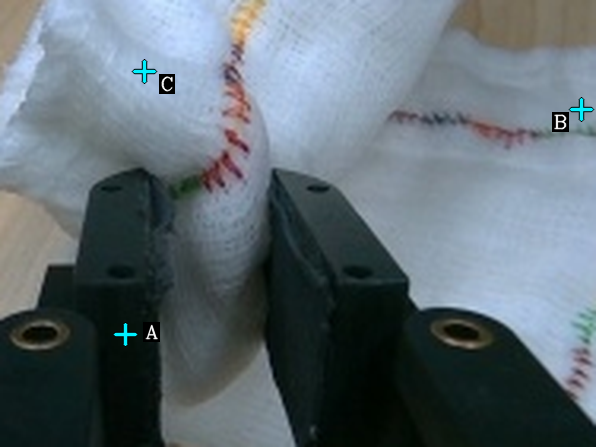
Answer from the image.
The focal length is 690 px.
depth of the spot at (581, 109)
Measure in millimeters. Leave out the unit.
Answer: 192
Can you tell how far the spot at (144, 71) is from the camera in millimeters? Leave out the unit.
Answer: 89
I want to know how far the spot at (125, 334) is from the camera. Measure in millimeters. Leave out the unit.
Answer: 73
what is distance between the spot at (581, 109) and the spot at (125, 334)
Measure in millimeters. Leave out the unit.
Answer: 154
